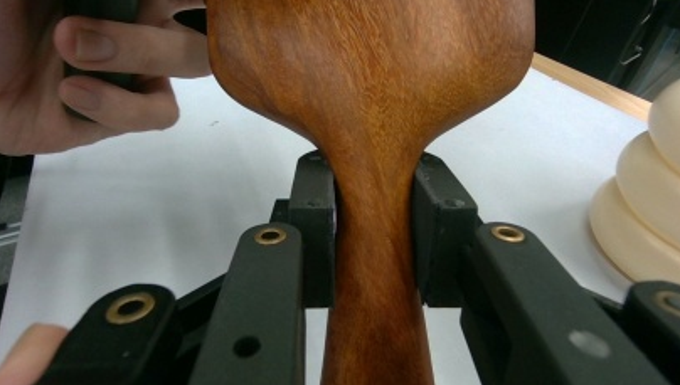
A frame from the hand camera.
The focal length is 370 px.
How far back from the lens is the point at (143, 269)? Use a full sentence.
In camera coordinates, the point at (143, 269) has a depth of 19.9 centimetres.
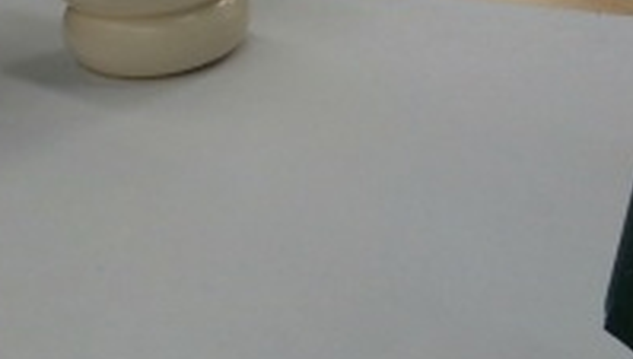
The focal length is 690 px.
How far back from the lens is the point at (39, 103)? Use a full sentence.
In camera coordinates, the point at (39, 103) has a depth of 33.3 centimetres.
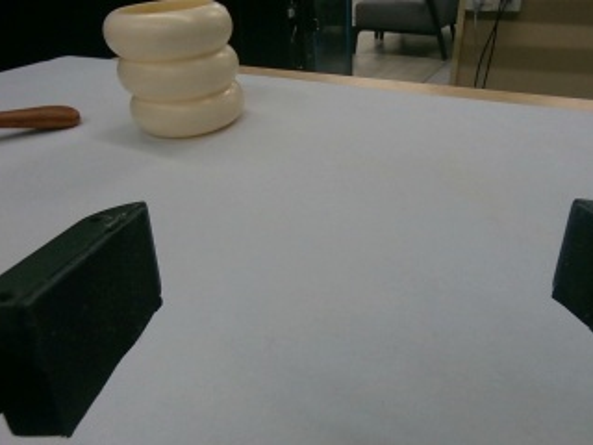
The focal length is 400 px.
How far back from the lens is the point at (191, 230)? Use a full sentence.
In camera coordinates, the point at (191, 230) has a depth of 24.8 centimetres.
